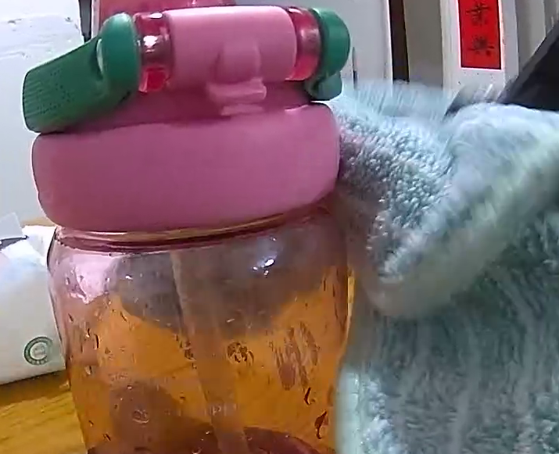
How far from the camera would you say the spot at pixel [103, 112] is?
I'd say 86 mm.
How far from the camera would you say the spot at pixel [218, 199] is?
I'd say 90 mm.
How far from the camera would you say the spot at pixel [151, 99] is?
I'd say 86 mm.
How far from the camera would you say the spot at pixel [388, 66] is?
I'd say 2778 mm.
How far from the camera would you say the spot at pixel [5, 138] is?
I'd say 1574 mm.
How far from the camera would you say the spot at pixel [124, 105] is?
I'd say 86 mm.
